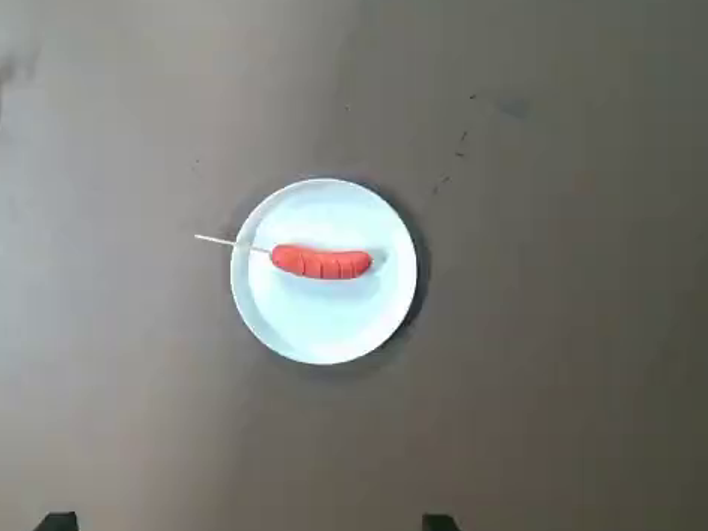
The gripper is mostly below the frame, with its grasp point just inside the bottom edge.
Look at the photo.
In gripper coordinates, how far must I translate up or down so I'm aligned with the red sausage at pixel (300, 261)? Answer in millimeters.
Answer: 61 mm up
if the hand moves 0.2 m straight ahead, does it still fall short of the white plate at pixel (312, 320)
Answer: yep
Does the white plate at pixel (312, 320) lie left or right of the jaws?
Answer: right
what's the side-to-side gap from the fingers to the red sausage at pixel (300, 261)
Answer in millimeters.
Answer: 20 mm right
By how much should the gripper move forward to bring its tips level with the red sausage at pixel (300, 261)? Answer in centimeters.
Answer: 41.4 cm
